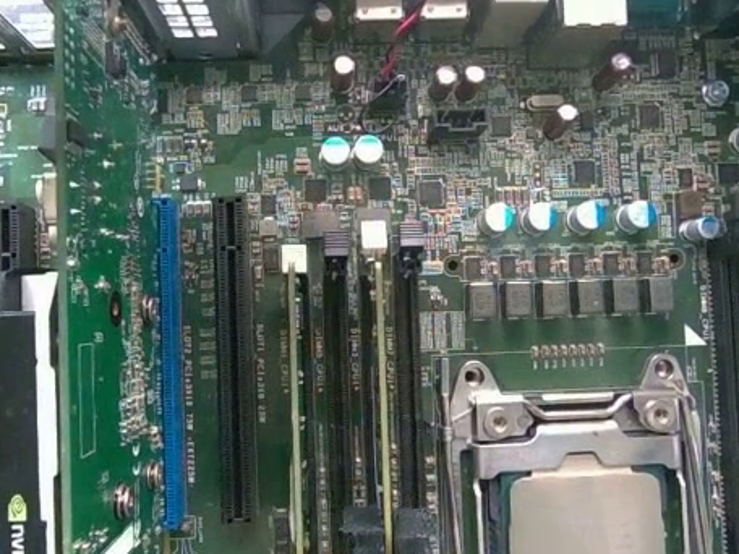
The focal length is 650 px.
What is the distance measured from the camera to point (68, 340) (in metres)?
0.11

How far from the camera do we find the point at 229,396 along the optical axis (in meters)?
0.17

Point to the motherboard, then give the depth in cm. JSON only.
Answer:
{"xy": [593, 153], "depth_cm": 19.4}

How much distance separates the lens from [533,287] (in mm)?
187

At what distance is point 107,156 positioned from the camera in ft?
0.44

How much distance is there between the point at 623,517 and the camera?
7.03 inches

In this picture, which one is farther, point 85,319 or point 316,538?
point 316,538

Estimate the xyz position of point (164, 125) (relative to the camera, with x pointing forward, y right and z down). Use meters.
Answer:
(0.185, -0.060, -0.044)

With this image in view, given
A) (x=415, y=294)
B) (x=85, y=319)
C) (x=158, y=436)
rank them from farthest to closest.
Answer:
(x=415, y=294), (x=158, y=436), (x=85, y=319)

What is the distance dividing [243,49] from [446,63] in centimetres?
5.9

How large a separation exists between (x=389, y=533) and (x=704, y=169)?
142mm

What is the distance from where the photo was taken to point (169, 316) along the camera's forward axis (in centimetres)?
17.3

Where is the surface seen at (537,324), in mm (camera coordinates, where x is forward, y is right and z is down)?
(188, 49, 14)

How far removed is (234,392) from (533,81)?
126 mm

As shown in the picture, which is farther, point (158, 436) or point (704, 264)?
point (704, 264)

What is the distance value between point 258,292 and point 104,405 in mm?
65

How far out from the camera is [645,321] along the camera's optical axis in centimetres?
19.0

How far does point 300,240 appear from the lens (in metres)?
0.18
